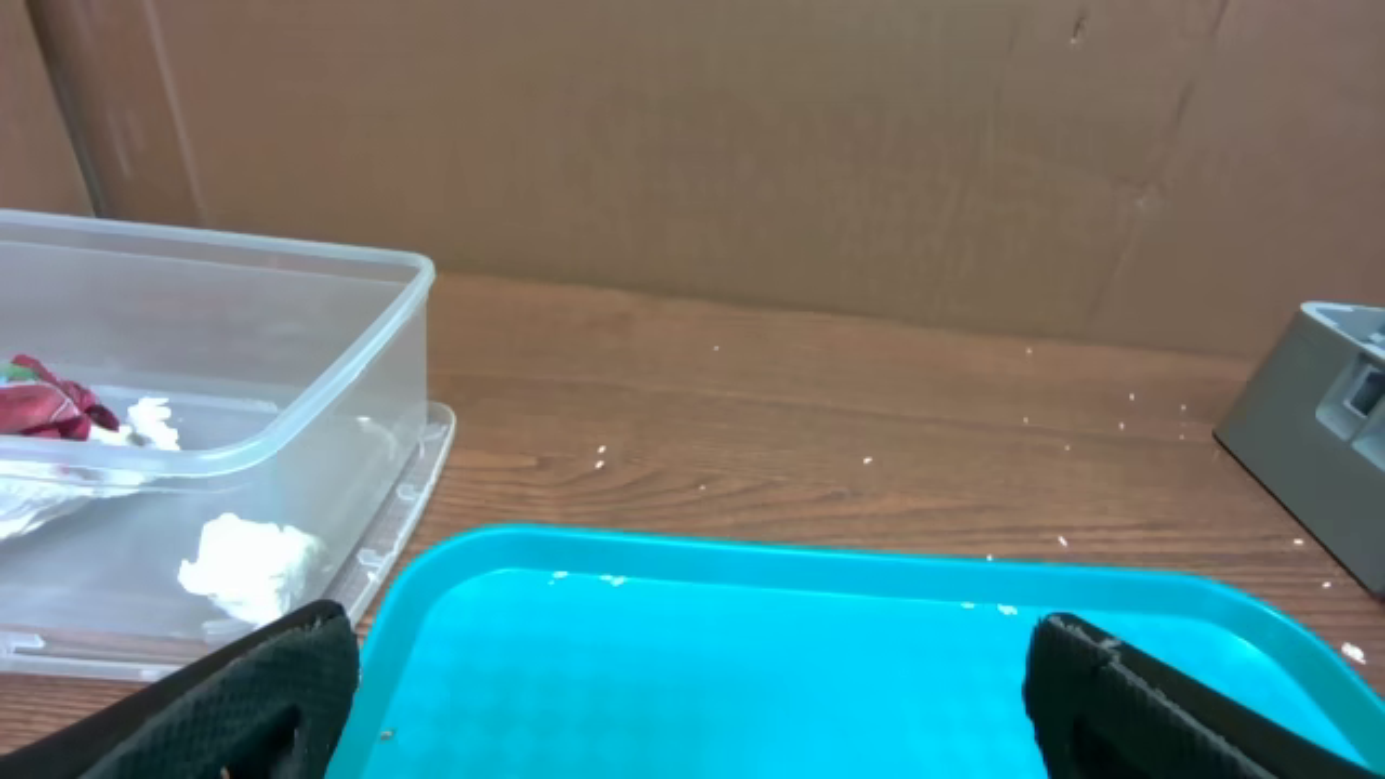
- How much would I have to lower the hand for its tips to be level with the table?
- I'd estimate 6.5 inches.
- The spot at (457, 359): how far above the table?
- Its height is 0.0 inches.
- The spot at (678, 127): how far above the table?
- It's 5.5 inches up.
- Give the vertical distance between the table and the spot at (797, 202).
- Its height is 3.6 inches.
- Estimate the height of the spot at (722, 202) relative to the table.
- It's 3.3 inches up.
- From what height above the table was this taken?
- It's 9.6 inches up.
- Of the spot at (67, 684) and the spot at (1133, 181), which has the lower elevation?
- It's the spot at (67, 684).
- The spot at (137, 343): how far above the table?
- It's 1.3 inches up.
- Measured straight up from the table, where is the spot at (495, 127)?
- It's 4.9 inches up.
